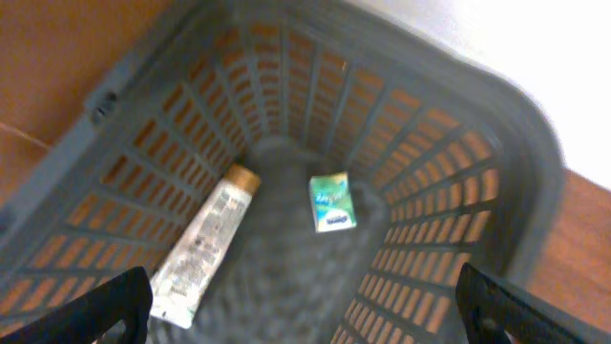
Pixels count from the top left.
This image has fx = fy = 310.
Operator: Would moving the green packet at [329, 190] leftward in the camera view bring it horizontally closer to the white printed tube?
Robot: yes
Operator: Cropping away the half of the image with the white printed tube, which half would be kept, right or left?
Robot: right
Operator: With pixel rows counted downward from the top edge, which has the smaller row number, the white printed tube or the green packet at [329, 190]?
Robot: the green packet
